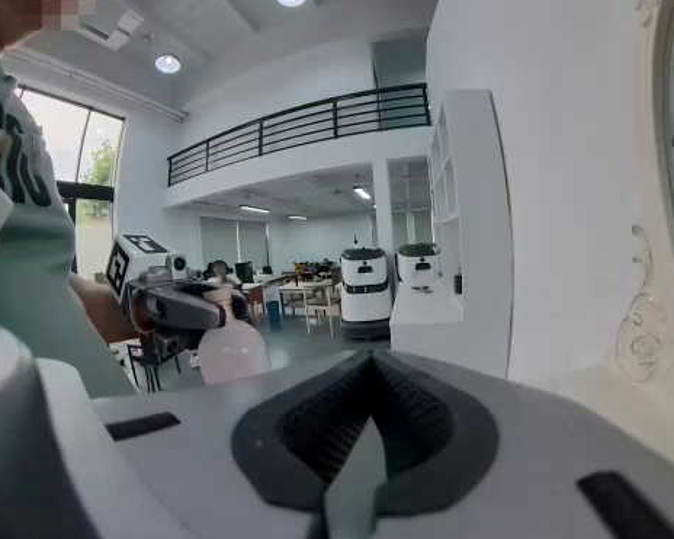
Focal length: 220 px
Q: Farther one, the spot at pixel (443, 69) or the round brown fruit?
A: I don't see a round brown fruit.
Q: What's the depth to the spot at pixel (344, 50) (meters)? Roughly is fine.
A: 3.1 meters.
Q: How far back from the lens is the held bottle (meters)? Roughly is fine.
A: 0.2 meters.
